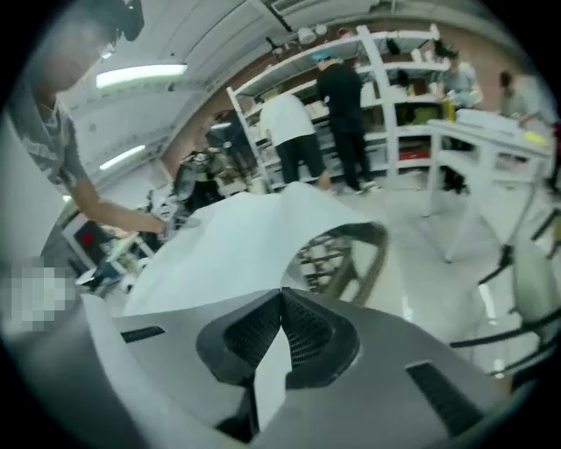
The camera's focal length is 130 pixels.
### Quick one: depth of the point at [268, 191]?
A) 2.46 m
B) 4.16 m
A

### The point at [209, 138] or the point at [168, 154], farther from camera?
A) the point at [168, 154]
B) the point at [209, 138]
A

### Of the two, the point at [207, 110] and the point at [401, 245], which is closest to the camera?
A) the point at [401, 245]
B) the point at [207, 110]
A

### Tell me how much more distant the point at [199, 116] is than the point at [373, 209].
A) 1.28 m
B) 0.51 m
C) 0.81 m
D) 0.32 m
A

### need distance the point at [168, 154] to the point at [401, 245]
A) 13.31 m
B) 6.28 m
B

